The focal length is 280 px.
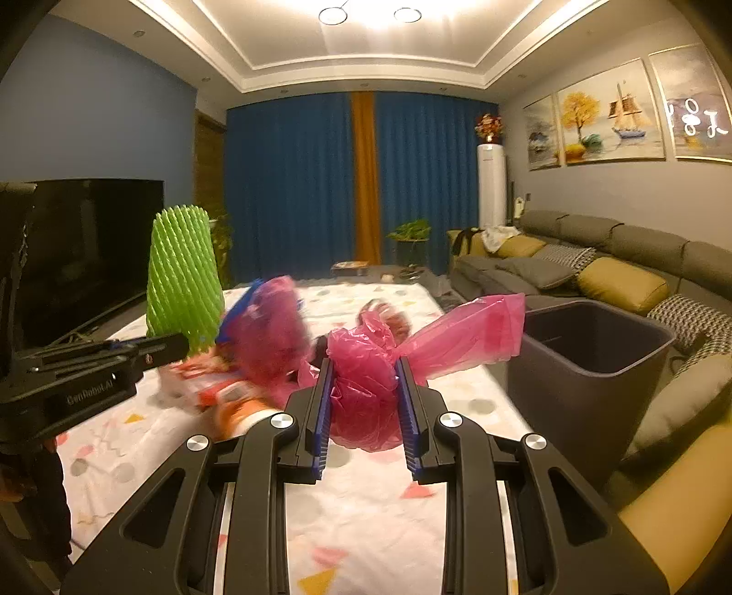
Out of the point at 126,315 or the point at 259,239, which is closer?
the point at 126,315

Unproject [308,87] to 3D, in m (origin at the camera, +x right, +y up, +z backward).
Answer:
(-0.656, 2.472, -2.576)

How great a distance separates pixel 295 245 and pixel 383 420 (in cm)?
342.9

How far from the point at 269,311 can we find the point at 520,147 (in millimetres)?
3501

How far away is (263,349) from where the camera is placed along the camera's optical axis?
25.0 centimetres

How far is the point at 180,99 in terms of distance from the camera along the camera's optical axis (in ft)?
5.75

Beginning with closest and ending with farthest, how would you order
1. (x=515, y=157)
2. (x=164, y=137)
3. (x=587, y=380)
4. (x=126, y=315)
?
(x=587, y=380) < (x=126, y=315) < (x=164, y=137) < (x=515, y=157)

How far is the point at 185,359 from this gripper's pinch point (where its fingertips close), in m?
0.13

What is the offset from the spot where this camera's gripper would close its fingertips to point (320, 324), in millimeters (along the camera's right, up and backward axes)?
(-86, -11, -406)

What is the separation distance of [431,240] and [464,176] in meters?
0.94

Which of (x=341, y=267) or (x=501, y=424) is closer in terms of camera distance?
(x=501, y=424)

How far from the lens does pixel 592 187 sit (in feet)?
5.31

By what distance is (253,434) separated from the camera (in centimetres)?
7.0

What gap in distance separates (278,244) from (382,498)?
3.44 m

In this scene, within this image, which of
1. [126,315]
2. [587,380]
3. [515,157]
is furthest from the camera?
[515,157]

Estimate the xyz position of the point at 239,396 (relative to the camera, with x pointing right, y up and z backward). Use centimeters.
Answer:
(-11.2, -8.6, -22.5)

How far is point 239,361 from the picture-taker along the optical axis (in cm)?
26.2

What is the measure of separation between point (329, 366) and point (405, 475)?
16.8cm

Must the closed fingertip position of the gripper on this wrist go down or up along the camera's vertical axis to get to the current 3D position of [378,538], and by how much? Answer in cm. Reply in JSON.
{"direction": "down", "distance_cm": 14.0}

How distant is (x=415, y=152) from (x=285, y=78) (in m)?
1.80

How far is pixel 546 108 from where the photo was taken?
1897 mm

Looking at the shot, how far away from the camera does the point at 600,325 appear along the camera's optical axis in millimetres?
358

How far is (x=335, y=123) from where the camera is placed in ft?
9.60

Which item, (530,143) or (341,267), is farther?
(530,143)

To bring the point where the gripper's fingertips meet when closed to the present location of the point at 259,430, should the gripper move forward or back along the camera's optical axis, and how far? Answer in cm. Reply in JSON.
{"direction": "back", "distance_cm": 5.7}

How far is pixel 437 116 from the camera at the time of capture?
290.1cm

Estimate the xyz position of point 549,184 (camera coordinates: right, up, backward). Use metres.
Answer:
(1.859, 1.159, -2.226)
